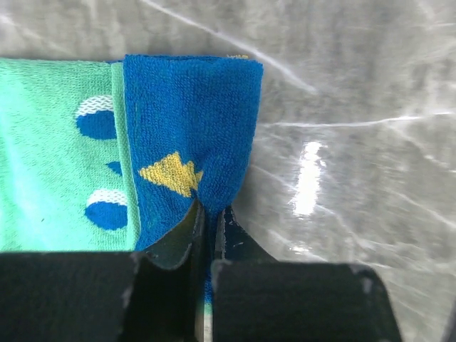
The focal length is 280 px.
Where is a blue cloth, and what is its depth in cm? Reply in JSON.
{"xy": [192, 106], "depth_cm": 12.4}
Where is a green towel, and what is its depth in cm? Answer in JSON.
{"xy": [64, 199], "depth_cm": 16.1}
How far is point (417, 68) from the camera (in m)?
0.135
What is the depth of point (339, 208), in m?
0.157
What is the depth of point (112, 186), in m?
0.157
